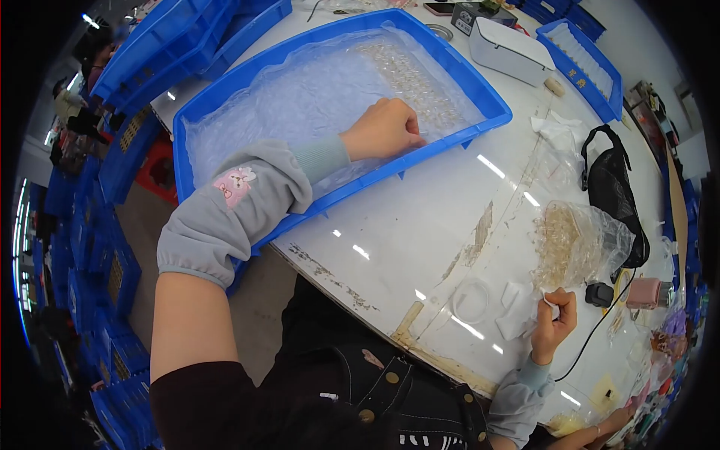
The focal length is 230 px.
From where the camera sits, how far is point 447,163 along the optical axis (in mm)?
348

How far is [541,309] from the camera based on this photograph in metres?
0.249

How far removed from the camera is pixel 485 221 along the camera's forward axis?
1.094 ft

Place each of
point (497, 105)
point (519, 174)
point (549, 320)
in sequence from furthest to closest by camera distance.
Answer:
point (519, 174), point (497, 105), point (549, 320)

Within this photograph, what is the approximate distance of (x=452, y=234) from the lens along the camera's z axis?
1.099 feet

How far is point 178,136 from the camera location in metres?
0.312

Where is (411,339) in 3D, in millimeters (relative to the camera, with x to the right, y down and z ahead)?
(69, 165, 319)

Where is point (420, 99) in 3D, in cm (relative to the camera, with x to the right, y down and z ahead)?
(9.6, -23.4, 35.3)

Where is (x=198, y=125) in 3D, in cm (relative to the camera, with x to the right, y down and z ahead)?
(-36.5, -23.2, 36.3)

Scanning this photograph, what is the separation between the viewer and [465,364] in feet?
1.026

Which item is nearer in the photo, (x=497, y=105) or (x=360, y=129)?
(x=360, y=129)

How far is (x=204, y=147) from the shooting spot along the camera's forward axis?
1.184 feet

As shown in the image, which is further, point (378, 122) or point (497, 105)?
point (497, 105)

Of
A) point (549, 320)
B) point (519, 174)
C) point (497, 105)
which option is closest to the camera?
point (549, 320)

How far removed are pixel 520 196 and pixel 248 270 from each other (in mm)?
1110

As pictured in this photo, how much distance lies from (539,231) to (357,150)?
339mm

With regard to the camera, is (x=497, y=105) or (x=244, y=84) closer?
(x=497, y=105)

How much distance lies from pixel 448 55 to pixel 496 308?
0.454m

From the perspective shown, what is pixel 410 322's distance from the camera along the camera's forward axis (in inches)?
12.72

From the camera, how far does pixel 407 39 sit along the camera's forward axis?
34.5 centimetres

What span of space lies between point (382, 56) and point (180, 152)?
43.8 centimetres

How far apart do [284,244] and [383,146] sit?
0.691ft

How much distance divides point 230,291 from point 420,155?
1.096m
